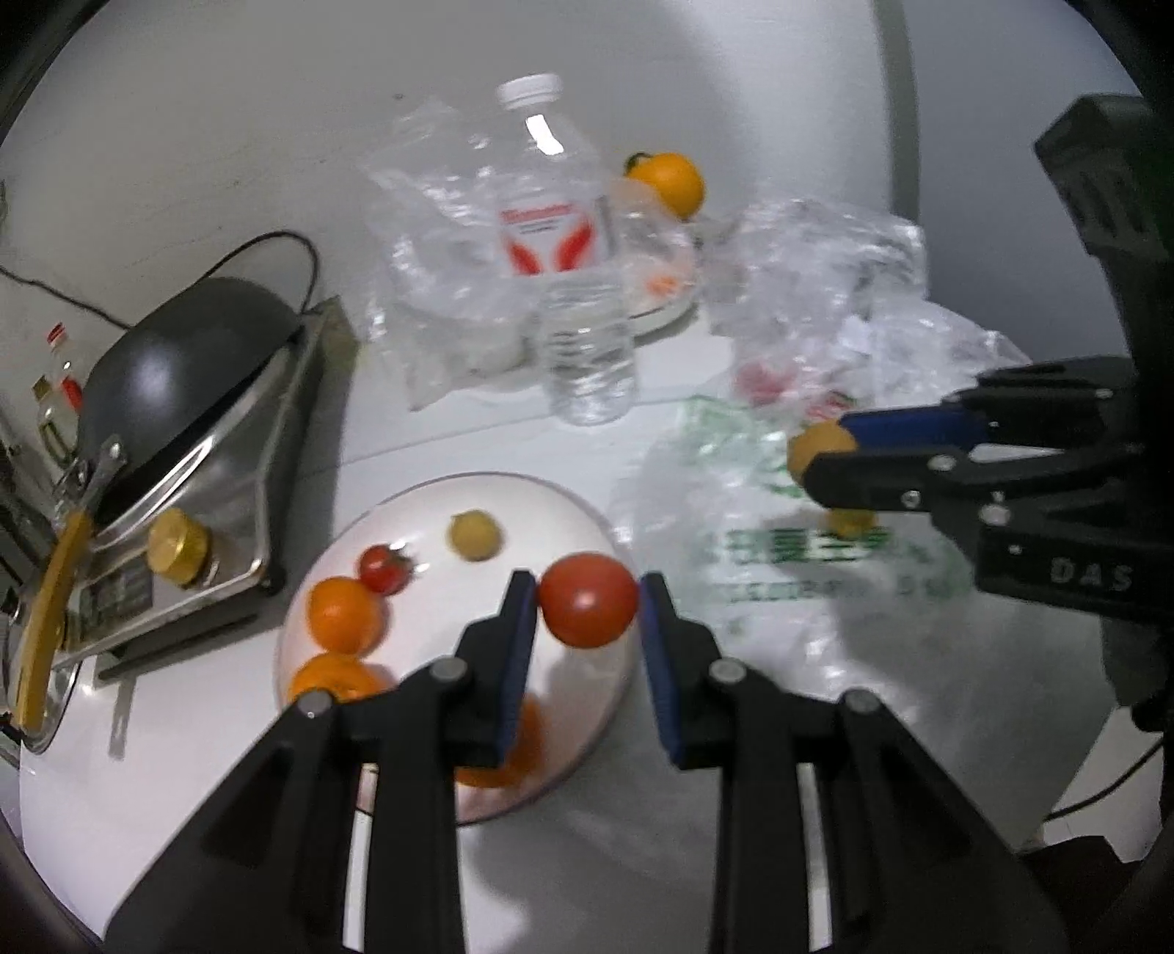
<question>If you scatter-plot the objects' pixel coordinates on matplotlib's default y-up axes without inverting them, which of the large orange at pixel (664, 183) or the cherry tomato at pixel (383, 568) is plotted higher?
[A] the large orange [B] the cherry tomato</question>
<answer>B</answer>
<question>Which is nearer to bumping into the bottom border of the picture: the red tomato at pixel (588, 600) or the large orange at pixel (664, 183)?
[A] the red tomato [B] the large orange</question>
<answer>A</answer>
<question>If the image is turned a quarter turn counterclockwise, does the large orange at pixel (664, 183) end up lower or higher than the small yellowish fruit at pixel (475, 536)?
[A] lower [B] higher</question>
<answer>B</answer>
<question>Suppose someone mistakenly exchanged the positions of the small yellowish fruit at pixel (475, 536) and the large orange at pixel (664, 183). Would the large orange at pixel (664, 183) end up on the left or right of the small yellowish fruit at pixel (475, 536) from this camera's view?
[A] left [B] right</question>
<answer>A</answer>
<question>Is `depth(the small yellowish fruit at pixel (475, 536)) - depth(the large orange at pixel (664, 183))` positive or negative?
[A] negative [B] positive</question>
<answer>A</answer>
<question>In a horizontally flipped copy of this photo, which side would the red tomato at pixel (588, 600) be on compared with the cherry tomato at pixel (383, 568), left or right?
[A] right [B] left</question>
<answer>B</answer>
